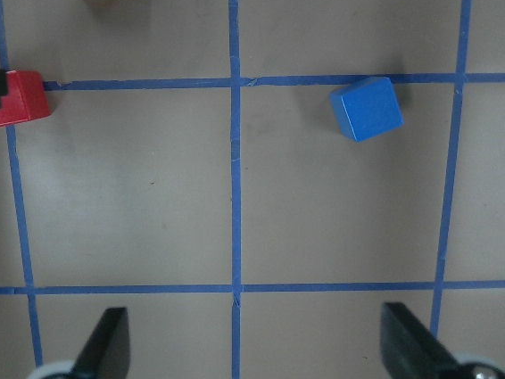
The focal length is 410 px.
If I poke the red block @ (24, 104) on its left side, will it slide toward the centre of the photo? yes
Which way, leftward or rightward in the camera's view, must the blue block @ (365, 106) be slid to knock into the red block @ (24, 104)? leftward
